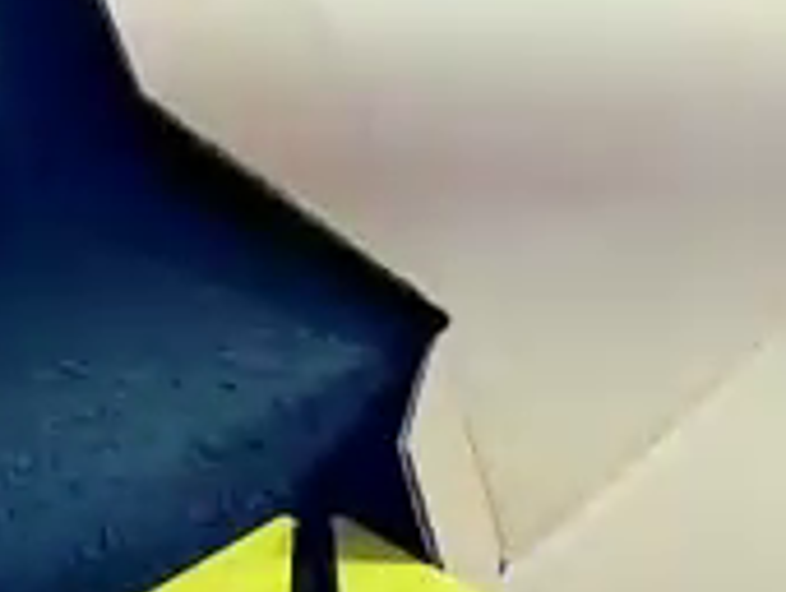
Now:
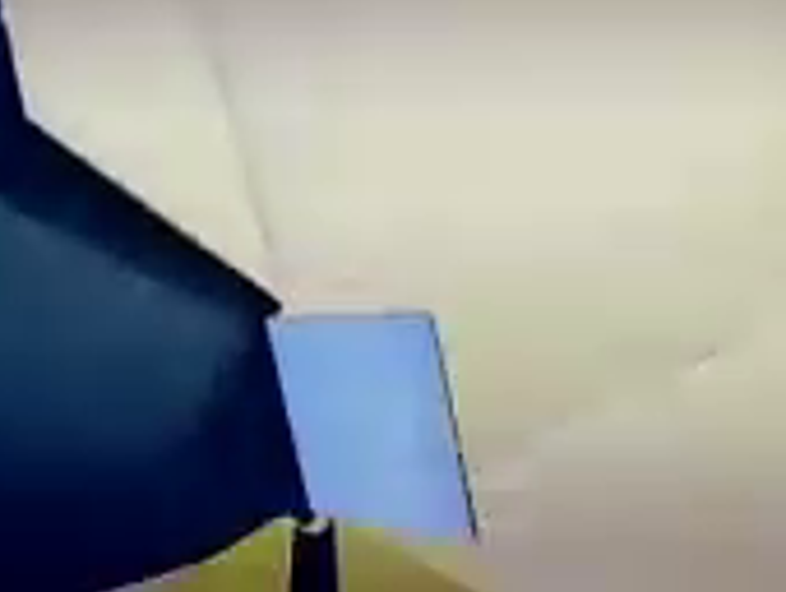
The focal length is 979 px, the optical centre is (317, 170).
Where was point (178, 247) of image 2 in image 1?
[311, 262]
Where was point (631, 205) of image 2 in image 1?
[696, 174]
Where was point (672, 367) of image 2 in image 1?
[755, 336]
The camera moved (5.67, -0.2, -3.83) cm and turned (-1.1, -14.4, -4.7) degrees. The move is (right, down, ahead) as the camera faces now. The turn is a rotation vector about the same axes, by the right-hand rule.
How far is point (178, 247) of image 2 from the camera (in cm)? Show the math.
In image 1: (311, 262)
Lens distortion: small
Without the rotation = (311, 262) rotated by (1.1, 14.4, 4.7) degrees = (554, 255)
Parallax in x = 554 − 178 = 376 px
Pixels from centre = 554 − 317 = 237 px
Depth = (focal length × move right − pixels from centre × move ahead) ÷ parallax = (979 × 5.67 − 237 × (-3.83)) ÷ 376 = (5550.93 − (-907.71)) ÷ 376 = 6458.64 ÷ 376 = 17.2 cm
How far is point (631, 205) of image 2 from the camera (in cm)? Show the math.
In image 1: (696, 174)
Lens distortion: too large to triangulate
Depth by eye ≈ 20.8 cm
